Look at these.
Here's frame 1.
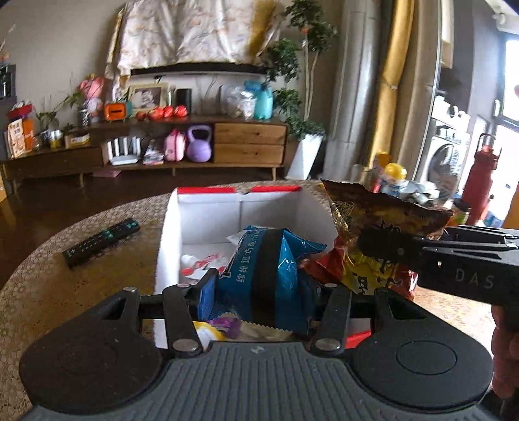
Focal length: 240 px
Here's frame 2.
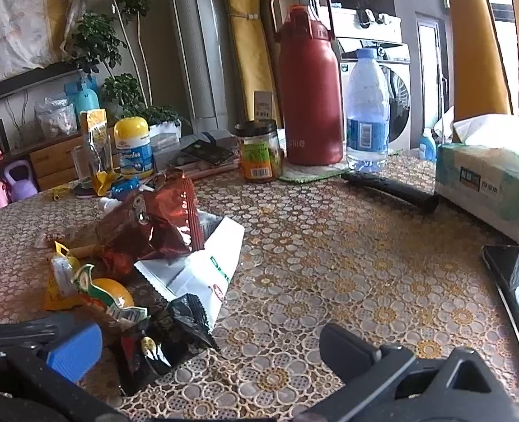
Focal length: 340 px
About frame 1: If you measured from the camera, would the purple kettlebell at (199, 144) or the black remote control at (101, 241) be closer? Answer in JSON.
{"result": "black remote control"}
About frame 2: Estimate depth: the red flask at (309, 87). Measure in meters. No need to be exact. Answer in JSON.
{"result_m": 0.5}
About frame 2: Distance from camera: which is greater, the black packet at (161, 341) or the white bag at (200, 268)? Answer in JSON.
{"result": "white bag"}
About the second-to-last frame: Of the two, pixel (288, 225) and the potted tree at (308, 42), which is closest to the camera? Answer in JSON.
{"result": "pixel (288, 225)"}
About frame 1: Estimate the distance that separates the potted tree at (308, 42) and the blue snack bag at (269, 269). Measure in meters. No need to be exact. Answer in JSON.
{"result_m": 1.8}
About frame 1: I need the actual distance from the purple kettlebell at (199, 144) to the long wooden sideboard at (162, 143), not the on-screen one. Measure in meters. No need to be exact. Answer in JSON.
{"result_m": 0.3}
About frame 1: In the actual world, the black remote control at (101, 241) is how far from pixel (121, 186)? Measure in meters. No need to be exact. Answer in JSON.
{"result_m": 1.5}
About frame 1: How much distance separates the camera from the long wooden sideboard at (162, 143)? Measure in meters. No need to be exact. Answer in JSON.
{"result_m": 1.6}
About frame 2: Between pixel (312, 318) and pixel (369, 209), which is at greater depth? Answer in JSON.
{"result": "pixel (369, 209)"}
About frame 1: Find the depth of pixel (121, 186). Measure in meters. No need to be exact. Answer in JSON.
{"result_m": 1.6}
